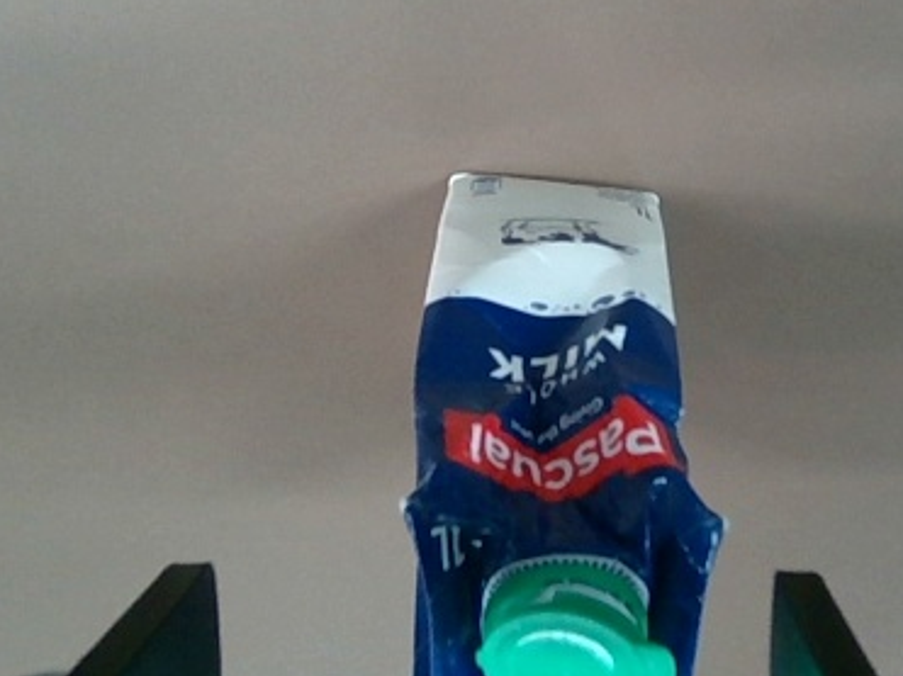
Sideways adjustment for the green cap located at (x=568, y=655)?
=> 1.1 cm right
